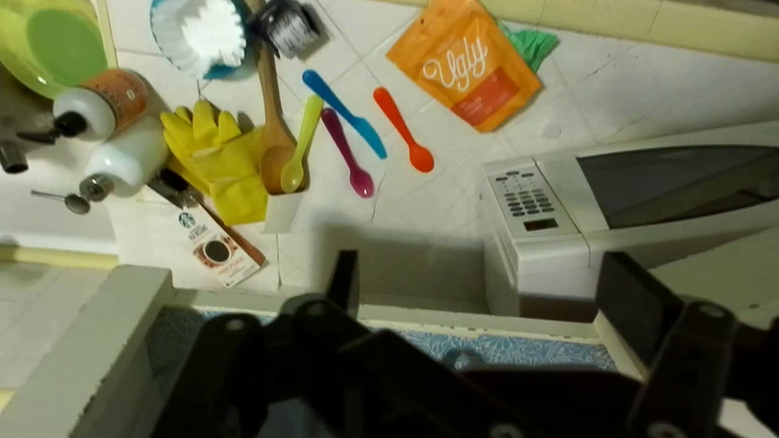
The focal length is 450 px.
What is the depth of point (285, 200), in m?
0.729
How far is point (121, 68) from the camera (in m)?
0.627
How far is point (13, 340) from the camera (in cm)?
68.2
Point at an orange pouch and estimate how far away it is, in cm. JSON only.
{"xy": [468, 72], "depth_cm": 60.4}
